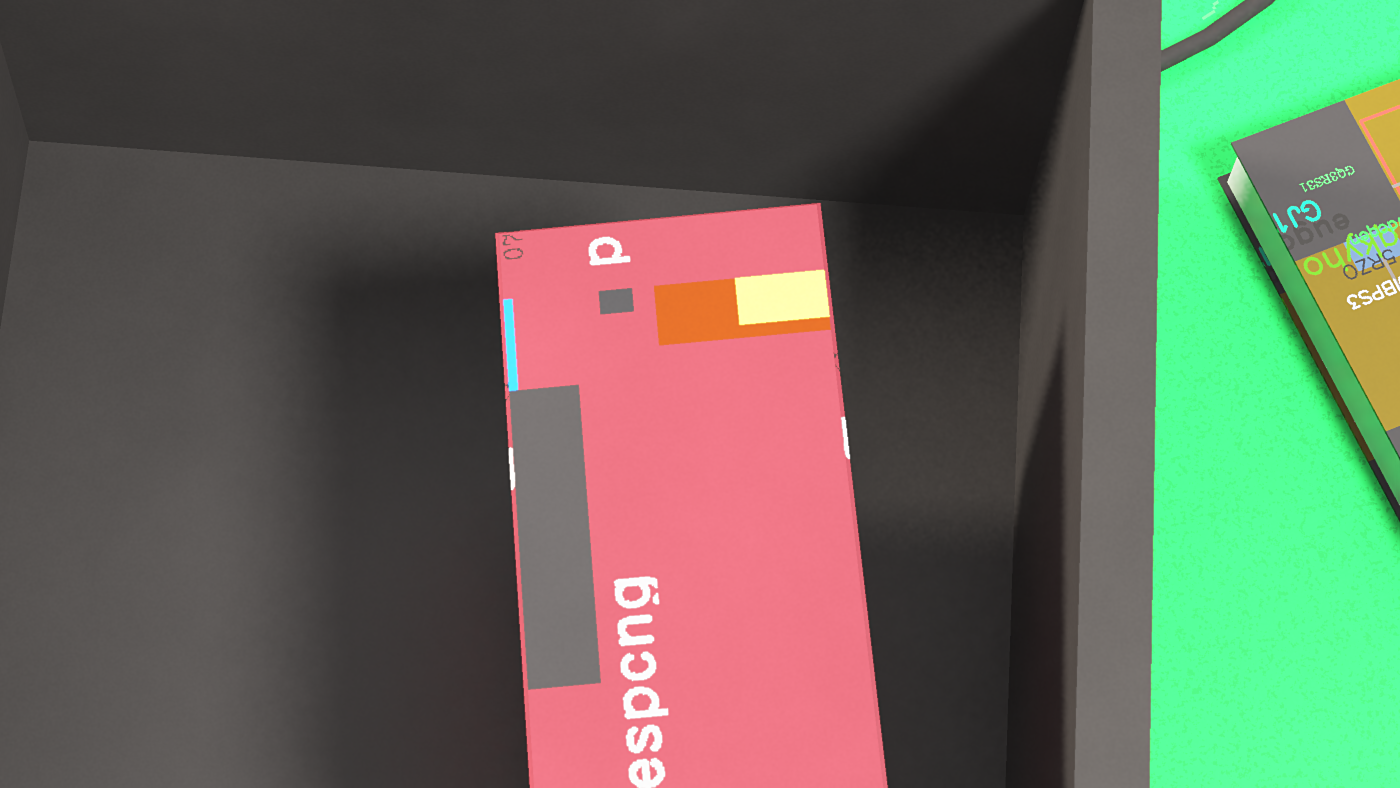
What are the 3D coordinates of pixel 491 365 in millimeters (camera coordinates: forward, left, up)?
(816, 47, 6)

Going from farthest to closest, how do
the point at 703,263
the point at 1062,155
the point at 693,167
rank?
1. the point at 693,167
2. the point at 1062,155
3. the point at 703,263

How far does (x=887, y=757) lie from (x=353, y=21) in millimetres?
197

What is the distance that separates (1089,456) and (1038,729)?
69 millimetres

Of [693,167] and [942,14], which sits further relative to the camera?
[693,167]

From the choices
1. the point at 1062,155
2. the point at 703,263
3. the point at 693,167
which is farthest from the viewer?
the point at 693,167

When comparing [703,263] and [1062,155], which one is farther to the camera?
[1062,155]

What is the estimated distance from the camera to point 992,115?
0.79 m

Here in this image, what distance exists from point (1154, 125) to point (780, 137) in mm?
118

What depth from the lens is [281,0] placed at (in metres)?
0.76

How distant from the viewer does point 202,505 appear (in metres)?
0.80

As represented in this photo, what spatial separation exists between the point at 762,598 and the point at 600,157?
0.596ft

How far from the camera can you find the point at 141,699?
0.78 metres

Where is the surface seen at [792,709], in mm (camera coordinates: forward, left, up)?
(659, -17, -58)

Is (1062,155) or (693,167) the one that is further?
(693,167)

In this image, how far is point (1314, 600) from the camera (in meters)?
0.81

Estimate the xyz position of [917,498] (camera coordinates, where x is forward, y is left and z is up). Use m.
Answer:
(0.807, -0.049, -0.024)

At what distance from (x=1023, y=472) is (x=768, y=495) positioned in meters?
0.13

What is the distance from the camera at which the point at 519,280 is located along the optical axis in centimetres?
70.6

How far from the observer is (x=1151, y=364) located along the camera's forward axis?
0.69m

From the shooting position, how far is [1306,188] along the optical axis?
32.42 inches

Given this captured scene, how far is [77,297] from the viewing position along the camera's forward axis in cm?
81.8

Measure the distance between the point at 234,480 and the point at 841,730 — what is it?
0.657ft
